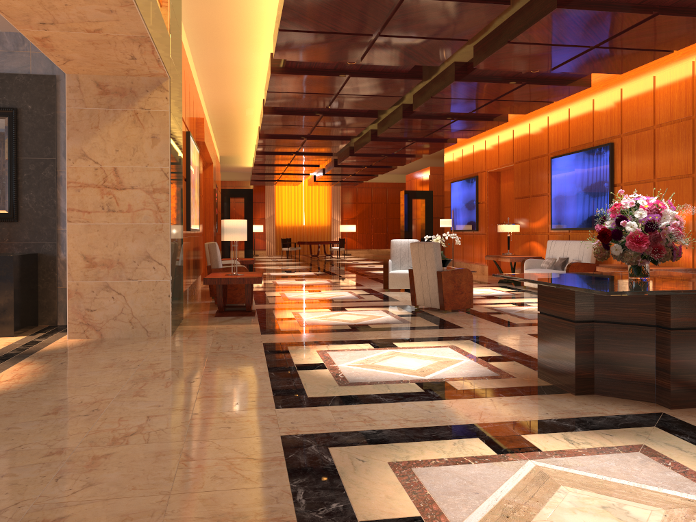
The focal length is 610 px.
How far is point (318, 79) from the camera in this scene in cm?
854

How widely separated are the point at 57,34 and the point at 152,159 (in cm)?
166

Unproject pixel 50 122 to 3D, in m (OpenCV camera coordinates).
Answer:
(-3.53, -1.64, 7.13)

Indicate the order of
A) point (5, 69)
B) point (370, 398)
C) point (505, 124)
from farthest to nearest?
point (505, 124), point (5, 69), point (370, 398)

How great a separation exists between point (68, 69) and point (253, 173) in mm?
16512

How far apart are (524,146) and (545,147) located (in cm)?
95

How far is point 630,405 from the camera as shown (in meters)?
3.85

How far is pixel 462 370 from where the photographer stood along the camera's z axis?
4.83 metres

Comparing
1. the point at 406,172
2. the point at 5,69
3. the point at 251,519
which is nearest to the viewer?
the point at 251,519

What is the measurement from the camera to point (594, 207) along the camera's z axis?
10.6 m

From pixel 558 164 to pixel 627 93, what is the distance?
2253mm

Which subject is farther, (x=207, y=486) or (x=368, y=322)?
(x=368, y=322)

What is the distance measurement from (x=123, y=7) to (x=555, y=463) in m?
4.09

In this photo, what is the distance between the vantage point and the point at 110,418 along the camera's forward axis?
362cm

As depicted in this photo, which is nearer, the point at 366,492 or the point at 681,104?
the point at 366,492

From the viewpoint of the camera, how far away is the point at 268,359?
17.2 feet

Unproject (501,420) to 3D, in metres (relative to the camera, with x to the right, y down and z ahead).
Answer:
(0.89, 0.92, 3.55)

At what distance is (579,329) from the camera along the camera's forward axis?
4.06 metres

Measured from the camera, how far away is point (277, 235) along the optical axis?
3067cm

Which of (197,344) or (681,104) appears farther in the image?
(681,104)

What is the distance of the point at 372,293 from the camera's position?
36.0 feet

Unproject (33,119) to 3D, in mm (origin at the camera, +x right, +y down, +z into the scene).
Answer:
(-3716, -1670, 7102)

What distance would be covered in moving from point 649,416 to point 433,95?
7.03 meters
